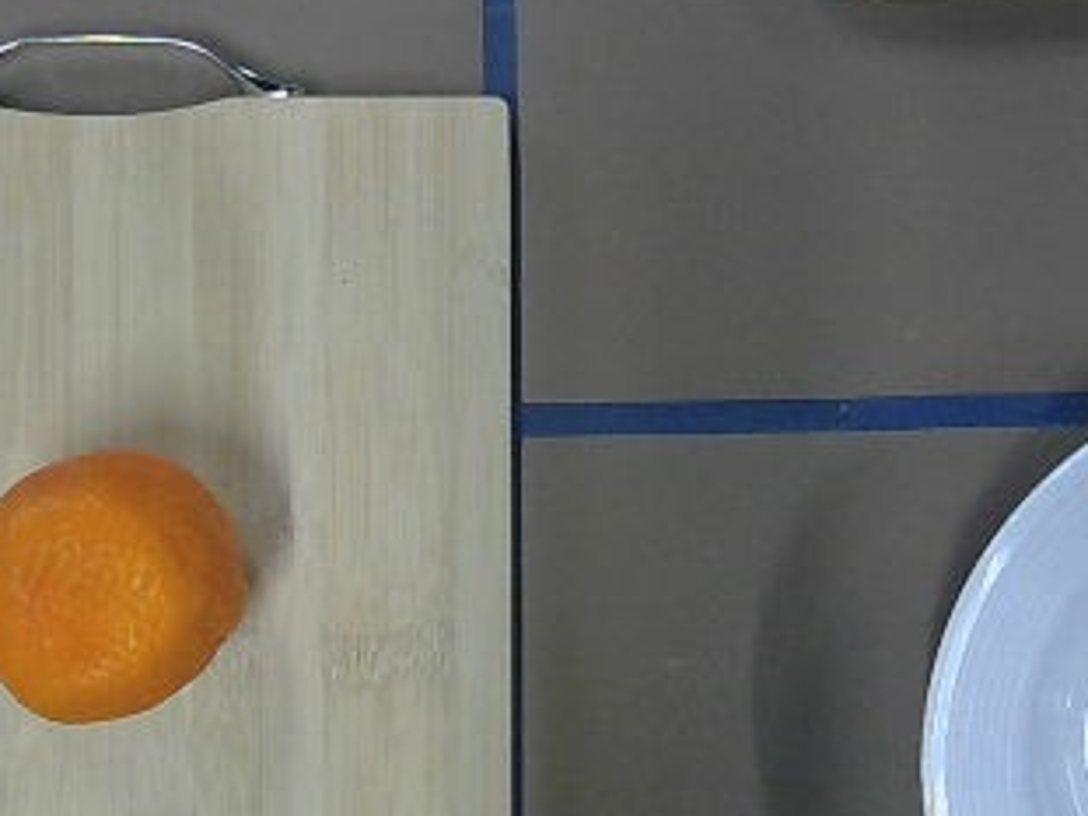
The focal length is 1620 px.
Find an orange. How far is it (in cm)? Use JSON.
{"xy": [106, 583], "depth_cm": 41.8}
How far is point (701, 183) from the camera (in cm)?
48.2
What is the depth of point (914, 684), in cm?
49.1
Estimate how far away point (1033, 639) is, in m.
0.46
